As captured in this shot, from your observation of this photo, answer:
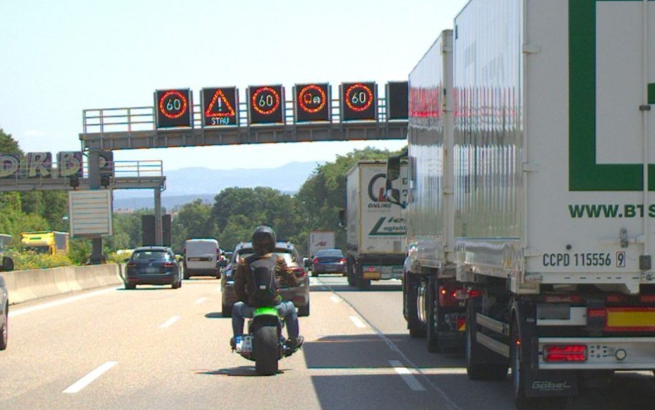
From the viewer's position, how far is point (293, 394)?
23.4m

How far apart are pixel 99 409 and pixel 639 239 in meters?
5.08

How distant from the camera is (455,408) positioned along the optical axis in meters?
21.4

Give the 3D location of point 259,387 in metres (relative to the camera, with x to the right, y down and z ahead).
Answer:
(-0.70, 1.86, 24.84)

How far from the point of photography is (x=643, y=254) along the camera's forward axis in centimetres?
1943

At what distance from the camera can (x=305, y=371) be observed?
27453 millimetres

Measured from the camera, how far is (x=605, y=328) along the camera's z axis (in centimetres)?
1968

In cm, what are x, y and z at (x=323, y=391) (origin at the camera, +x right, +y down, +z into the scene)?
(-4, 185, 2421)

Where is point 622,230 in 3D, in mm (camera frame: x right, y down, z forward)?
(2365, 198, 19420)

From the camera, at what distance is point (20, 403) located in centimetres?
2207

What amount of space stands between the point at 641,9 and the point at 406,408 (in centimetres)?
430

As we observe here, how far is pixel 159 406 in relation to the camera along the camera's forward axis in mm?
21996

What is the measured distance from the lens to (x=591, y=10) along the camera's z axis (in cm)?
1940

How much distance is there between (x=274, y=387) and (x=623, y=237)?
20.3ft

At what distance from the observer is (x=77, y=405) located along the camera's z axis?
71.9 feet
